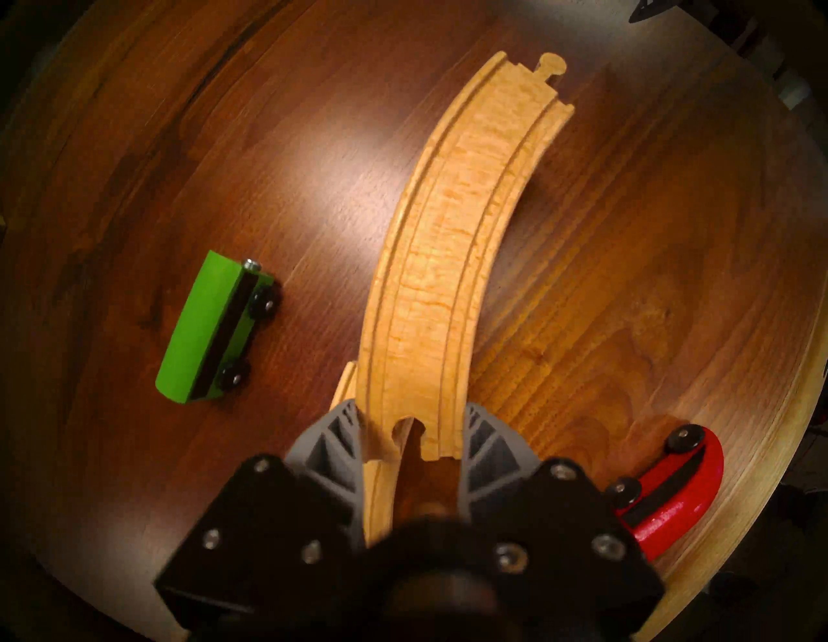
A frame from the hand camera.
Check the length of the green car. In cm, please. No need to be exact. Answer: 7
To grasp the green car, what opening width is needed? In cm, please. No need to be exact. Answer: 4
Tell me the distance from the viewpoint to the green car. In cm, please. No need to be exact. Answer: 14
